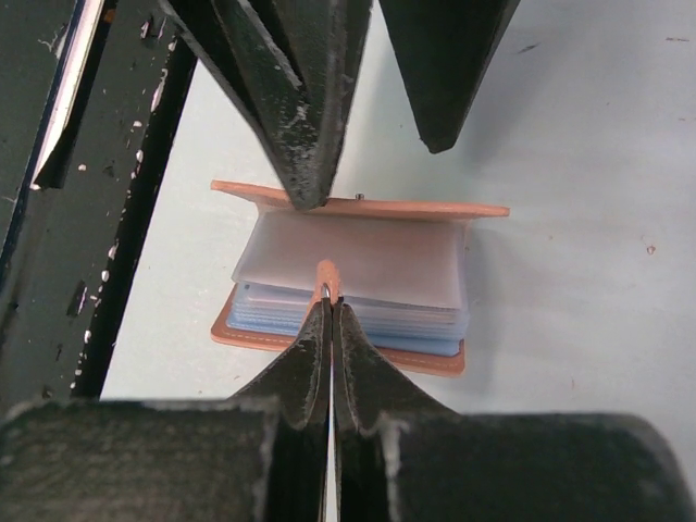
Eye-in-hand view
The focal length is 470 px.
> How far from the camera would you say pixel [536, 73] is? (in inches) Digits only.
9.3
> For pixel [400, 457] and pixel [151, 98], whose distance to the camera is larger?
pixel [151, 98]
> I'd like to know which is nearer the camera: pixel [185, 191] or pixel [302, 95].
pixel [302, 95]
